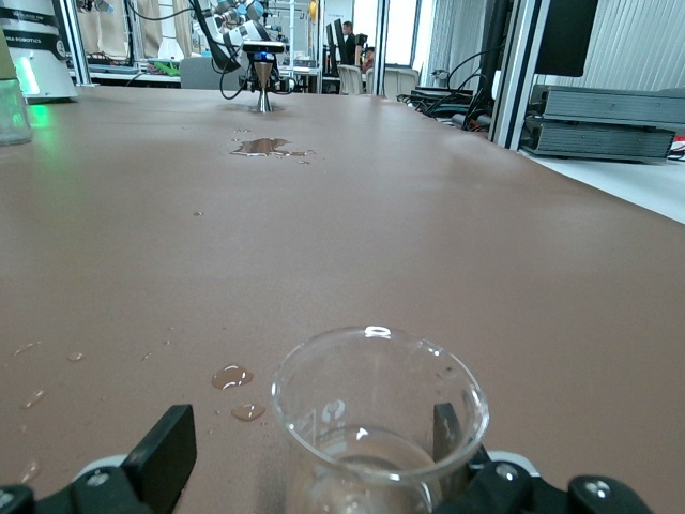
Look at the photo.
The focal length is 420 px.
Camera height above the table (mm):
132
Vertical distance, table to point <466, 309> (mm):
0
